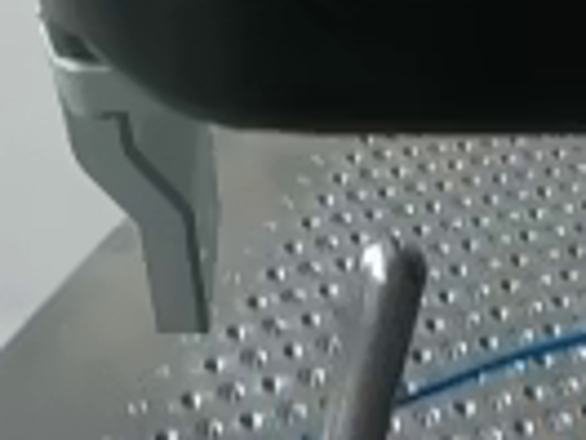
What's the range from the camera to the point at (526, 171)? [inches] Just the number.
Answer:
23.0
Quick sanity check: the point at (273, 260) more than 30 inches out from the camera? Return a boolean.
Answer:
false
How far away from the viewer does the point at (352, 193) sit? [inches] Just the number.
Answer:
21.4
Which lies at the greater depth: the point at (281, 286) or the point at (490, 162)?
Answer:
point at (490, 162)
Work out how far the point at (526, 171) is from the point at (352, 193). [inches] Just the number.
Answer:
3.5
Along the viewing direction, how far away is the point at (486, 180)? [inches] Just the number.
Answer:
22.4
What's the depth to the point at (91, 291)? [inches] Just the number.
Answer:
18.1
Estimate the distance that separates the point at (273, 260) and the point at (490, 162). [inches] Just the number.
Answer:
5.3
